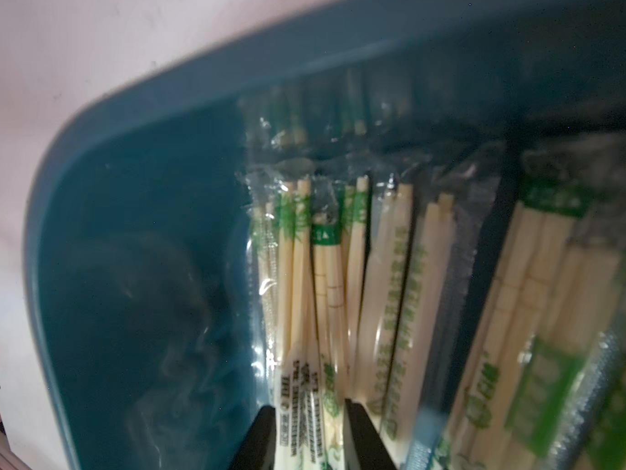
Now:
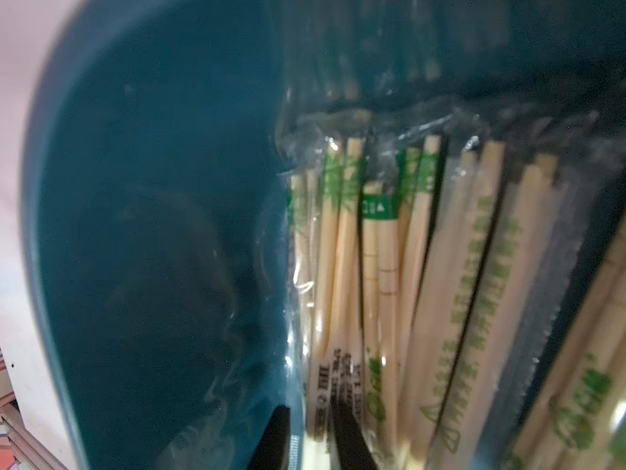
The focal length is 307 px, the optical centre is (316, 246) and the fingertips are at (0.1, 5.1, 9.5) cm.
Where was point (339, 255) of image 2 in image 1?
[295, 275]
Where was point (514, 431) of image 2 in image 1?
[444, 419]
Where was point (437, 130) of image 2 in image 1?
[365, 173]
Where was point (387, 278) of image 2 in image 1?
[334, 293]
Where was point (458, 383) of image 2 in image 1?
[393, 380]
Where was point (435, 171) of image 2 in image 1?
[365, 205]
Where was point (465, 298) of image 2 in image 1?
[393, 309]
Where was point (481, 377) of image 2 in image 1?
[410, 374]
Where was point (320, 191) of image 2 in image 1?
[276, 223]
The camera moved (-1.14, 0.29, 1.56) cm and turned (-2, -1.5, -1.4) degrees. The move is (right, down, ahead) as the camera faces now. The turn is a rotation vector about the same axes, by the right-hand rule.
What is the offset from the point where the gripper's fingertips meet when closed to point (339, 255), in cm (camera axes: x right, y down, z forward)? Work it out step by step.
In image 1: (295, 275)
Lens distortion: small
With the camera's turn undone = (295, 275) rotated by (2, 1.5, 1.4) degrees = (303, 264)
Disparity in x = 303 - 339 = -36 px
Pixels from centre = 303 - 316 = -13 px
Depth = (focal length × move right - pixels from centre × move ahead) / disparity = (307 × (-1.14) - (-13) × 1.56) / (-36) = (-349.98 - (-20.28)) / (-36) = -329.7 / (-36) = 9.2 cm
Right of the camera = (x - centre x) × depth / focal length = (339 - 316) × 9.2 / 307 = 0.7 cm
Down from the camera = (y - centre y) × depth / focal length = (255 - 246) × 9.2 / 307 = 0.3 cm
Offset = (right, down, depth) - fingertips = (0.7, 0.3, 9.2) - (0.1, 5.1, 9.5) = (0.6, -4.8, -0.3) cm
Between the fingers? no
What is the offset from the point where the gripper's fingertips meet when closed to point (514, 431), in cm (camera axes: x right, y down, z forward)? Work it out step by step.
In image 1: (444, 419)
Lens distortion: small
With the camera's turn undone = (444, 419) rotated by (2, 1.5, 1.4) degrees = (447, 410)
Disparity in x = 447 - 514 = -67 px
Pixels from centre = 447 - 316 = 131 px
Depth = (focal length × move right - pixels from centre × move ahead) / disparity = (307 × (-1.14) - 131 × 1.56) / (-67) = (-349.98 - 204.36) / (-67) = -554.34 / (-67) = 8.3 cm
Right of the camera ≈ 5.4 cm
Down from the camera ≈ 4.6 cm
Offset = (right, down, depth) - fingertips = (5.4, 4.6, 8.3) - (0.1, 5.1, 9.5) = (5.3, -0.5, -1.2) cm
Between the fingers? no
